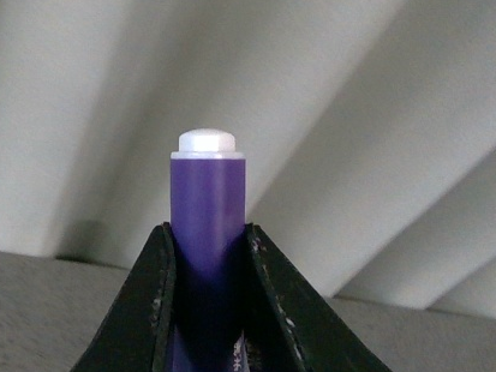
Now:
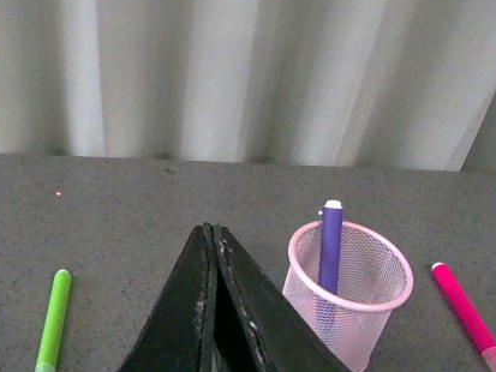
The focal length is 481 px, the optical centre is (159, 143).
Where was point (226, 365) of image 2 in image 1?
on the gripper
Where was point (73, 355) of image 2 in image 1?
out of view
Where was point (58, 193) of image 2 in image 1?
out of view
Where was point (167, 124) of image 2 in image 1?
out of view
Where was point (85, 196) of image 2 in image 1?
out of view
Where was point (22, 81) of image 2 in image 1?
out of view
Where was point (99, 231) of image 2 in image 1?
out of view
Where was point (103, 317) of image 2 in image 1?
out of view
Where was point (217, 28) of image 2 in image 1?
[34, 63]
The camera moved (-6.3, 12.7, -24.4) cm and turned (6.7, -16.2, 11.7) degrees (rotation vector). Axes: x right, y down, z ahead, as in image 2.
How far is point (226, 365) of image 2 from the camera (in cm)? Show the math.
Match in image 1: it moves with the camera, so can't triangulate
Depth by eye ≈ 8.0 cm
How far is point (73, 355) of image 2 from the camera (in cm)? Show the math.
Match in image 1: out of view, so can't triangulate
Depth by eye ≈ 38.1 cm
